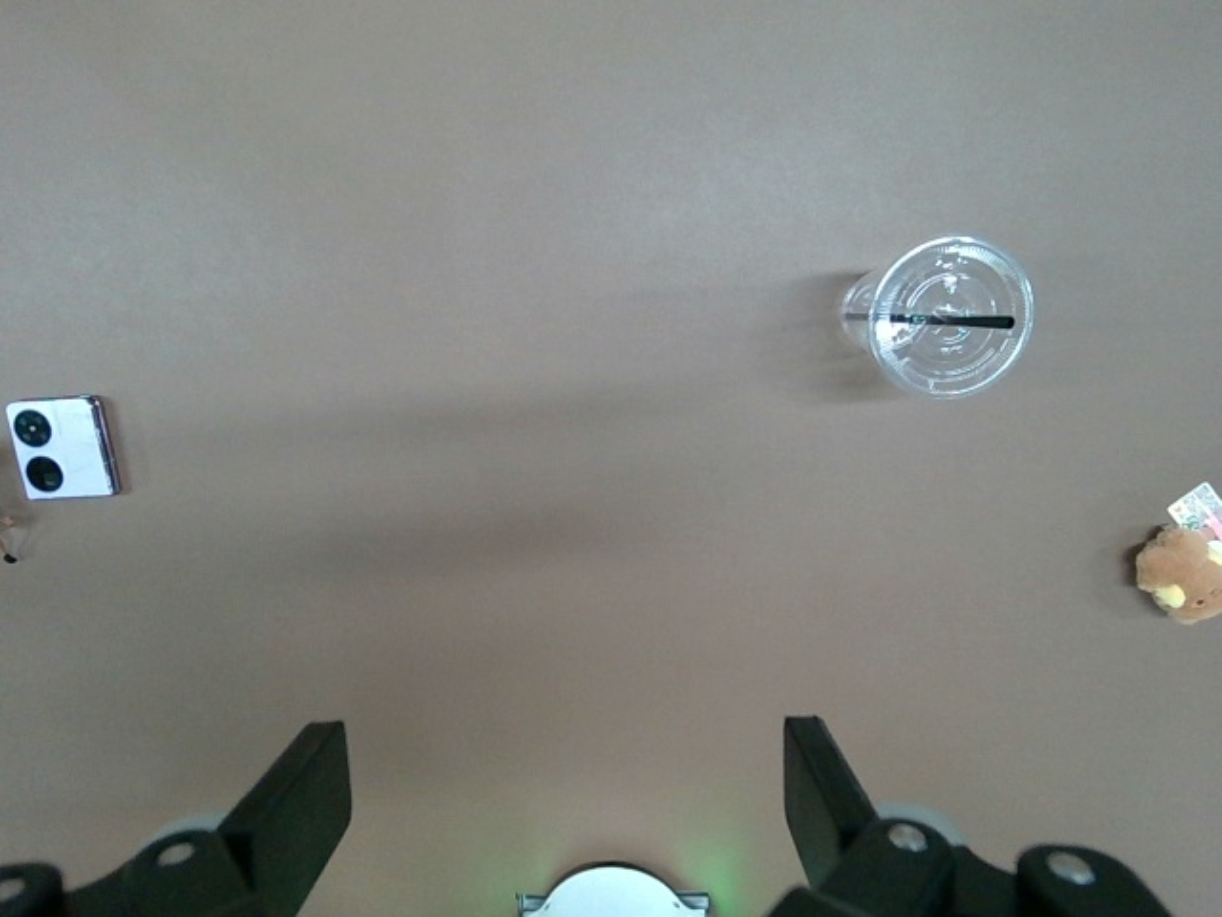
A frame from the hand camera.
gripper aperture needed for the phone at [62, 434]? 7.9 centimeters
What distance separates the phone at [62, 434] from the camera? 61.2 centimeters
